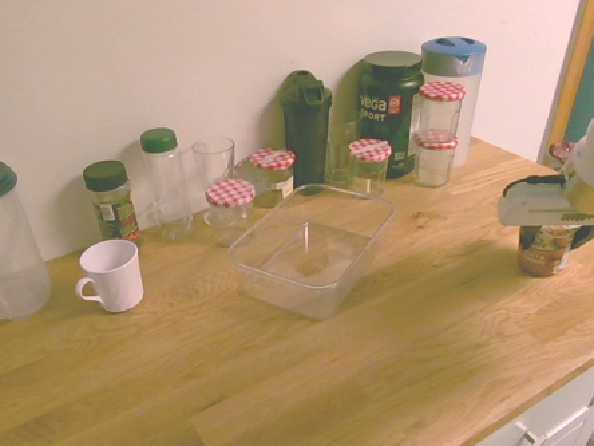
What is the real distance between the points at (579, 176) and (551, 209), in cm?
8.7
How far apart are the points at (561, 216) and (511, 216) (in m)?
0.062
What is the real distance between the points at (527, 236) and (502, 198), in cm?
10.1
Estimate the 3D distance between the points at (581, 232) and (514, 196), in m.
0.183
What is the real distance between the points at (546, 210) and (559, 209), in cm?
1.6
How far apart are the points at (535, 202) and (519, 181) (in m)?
0.037
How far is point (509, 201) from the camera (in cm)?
68.1
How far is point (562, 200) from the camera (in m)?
0.655
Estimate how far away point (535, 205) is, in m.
0.671
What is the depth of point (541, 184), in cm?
64.8
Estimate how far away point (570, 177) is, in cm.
61.8
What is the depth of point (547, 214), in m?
0.691
